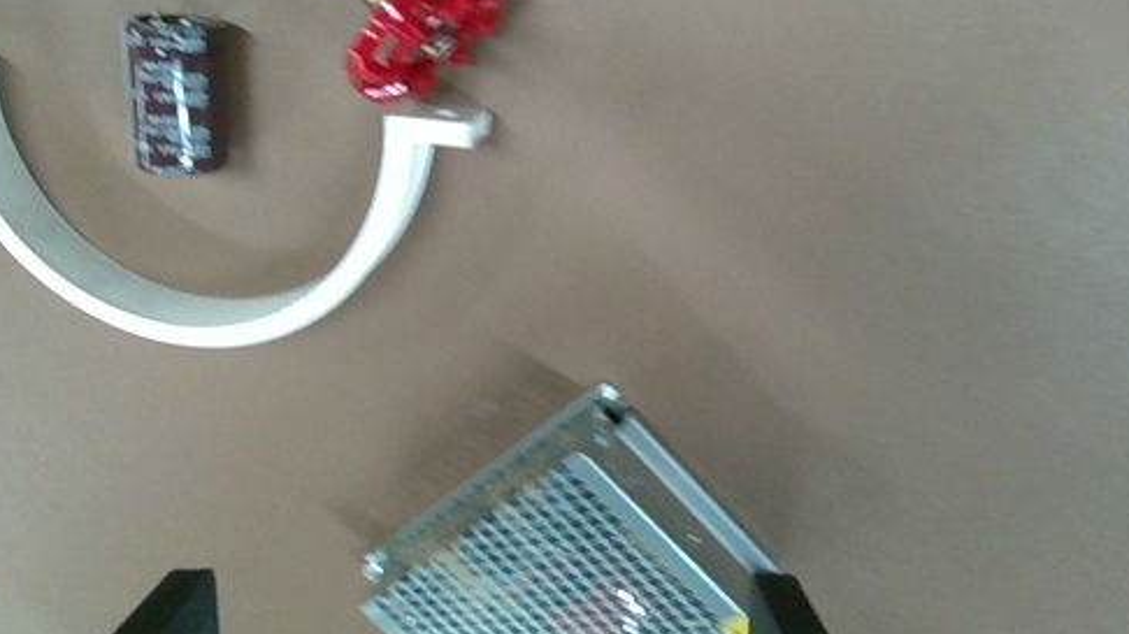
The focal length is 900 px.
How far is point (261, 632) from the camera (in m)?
0.386
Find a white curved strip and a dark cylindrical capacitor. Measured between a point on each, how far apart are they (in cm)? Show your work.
White curved strip: pixel (3, 191), depth ≈ 30.5 cm
Dark cylindrical capacitor: pixel (173, 52), depth ≈ 26.7 cm
Gap in the image plane ≈ 8.3 cm
Depth gap = 30.5 − 26.7 = 3.8 cm
Straight-line distance = √(gap in the image plane² + depth gap²) = √(8.3² + 3.8²) = 9.1 cm
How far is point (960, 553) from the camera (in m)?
0.320
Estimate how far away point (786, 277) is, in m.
0.292
